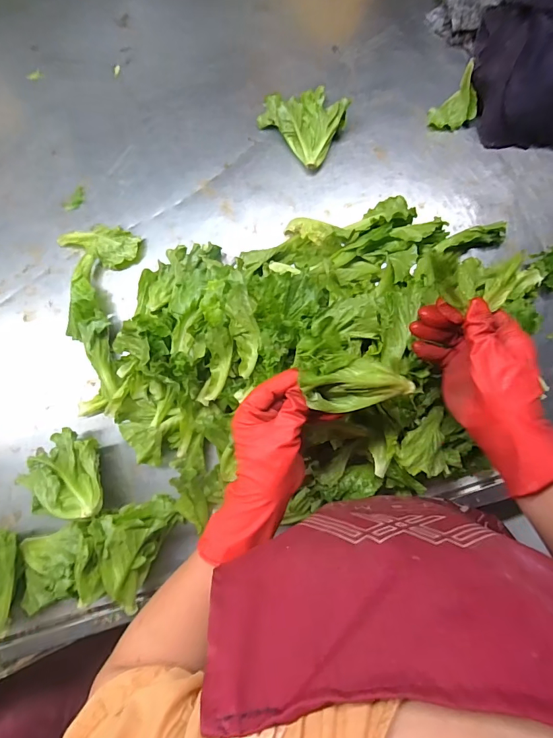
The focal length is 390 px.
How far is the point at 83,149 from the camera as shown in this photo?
1.833ft

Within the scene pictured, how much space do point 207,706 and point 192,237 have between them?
0.484 meters

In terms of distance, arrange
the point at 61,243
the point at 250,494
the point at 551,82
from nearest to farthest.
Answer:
the point at 250,494, the point at 551,82, the point at 61,243

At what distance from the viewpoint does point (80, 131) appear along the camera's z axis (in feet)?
1.849

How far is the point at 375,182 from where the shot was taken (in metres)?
0.511

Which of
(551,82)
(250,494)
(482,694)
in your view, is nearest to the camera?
(482,694)

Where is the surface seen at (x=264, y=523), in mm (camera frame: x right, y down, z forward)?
(-10, 130, 330)

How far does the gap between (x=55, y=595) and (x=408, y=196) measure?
0.665 metres

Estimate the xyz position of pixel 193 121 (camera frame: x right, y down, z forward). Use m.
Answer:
(-0.118, -0.348, 0.552)

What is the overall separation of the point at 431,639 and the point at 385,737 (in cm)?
4.8

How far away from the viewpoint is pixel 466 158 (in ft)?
1.656

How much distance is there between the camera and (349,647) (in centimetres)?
20.3

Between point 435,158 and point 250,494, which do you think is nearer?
point 250,494

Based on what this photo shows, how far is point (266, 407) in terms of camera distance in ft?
1.123

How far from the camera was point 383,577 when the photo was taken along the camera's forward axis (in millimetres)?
239

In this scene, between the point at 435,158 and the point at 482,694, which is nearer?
the point at 482,694

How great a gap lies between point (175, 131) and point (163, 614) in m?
0.591

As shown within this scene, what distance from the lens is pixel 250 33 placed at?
545 mm

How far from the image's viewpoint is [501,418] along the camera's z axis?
11.94 inches

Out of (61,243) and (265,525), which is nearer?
(265,525)

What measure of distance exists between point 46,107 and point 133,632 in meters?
0.689

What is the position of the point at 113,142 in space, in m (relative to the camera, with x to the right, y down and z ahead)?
(-0.232, -0.321, 0.556)

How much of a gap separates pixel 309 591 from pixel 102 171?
581 millimetres
